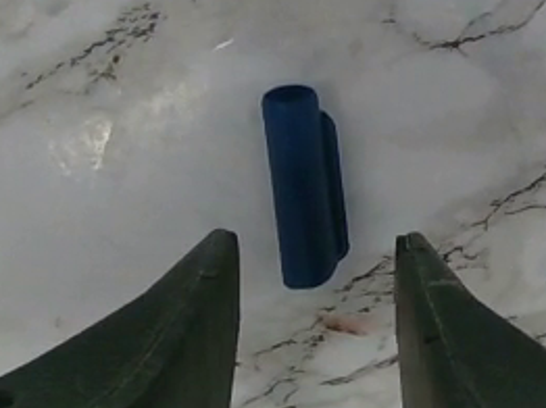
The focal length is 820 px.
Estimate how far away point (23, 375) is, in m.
0.082
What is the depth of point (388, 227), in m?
0.177
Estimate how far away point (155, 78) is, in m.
0.162
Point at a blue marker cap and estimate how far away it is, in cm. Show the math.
Location: (305, 188)
Edges: (294, 84), (319, 284)
Size in pixels = sqrt((319 - 294)**2 + (284 - 84)**2) = 202 px
Actual size ~ 4.2 cm
Depth = focal length * actual size / size in pixels = 820 * 4.2 / 202 = 17.0 cm
